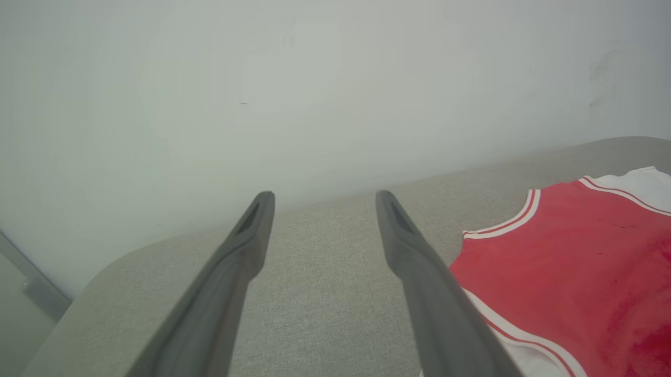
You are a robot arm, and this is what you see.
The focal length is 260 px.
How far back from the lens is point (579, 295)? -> 21.5 cm
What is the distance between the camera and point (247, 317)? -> 26.9 cm
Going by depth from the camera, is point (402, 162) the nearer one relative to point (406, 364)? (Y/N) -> N
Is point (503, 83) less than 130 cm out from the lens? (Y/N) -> Y
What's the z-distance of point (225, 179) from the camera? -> 55.2 cm
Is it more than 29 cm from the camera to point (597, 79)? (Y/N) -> Y
